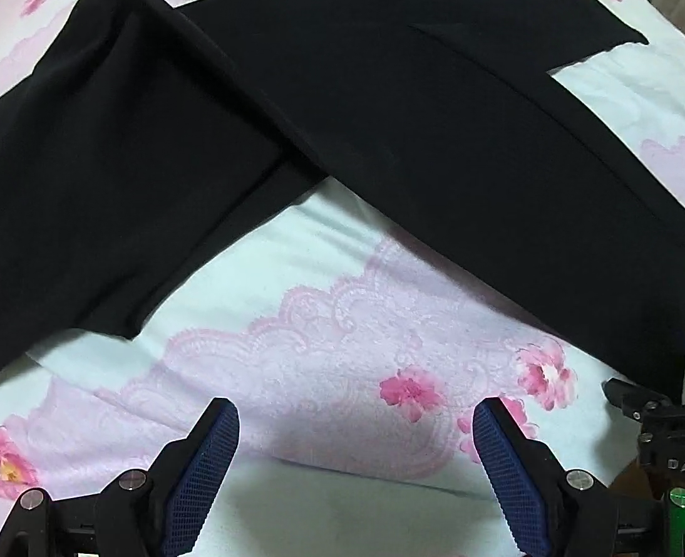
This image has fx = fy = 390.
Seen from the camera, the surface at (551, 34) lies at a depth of 27.7 cm.
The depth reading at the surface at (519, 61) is 26.0 cm.
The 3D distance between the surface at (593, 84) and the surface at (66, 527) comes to 42.8 cm.
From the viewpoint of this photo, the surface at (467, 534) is 16.3 cm away.
